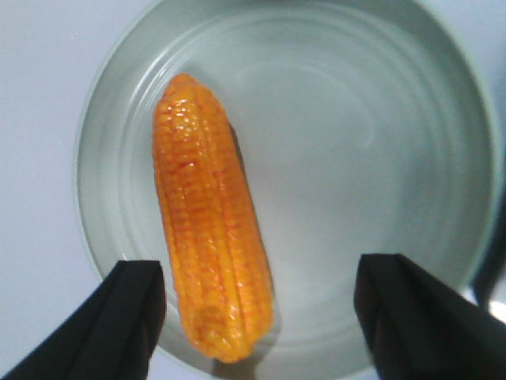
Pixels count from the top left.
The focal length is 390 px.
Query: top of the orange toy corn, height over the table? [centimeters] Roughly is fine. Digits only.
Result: 5
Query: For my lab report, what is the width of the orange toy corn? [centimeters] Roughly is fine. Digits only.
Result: 4
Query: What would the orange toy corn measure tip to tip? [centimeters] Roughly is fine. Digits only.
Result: 13
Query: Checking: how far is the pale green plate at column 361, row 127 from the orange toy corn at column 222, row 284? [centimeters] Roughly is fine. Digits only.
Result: 10
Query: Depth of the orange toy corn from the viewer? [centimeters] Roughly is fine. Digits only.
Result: 17
